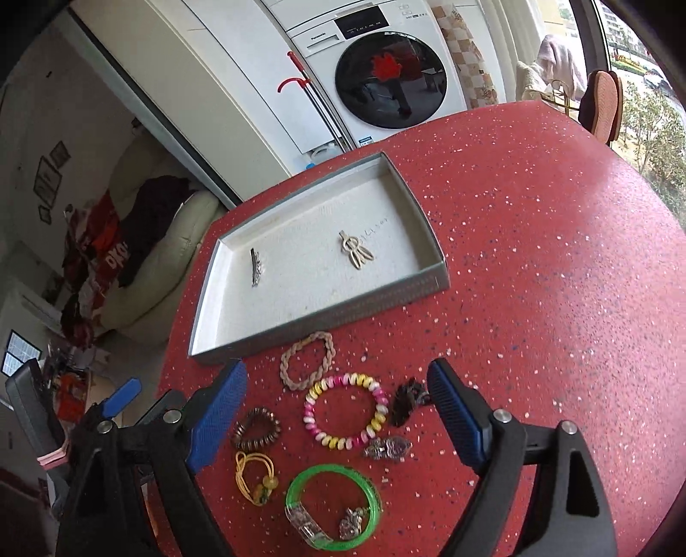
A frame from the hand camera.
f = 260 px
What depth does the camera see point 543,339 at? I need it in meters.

0.147m.

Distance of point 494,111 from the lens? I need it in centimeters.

31.0cm.

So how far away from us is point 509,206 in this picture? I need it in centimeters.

21.7cm.

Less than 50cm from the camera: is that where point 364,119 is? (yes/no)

No.

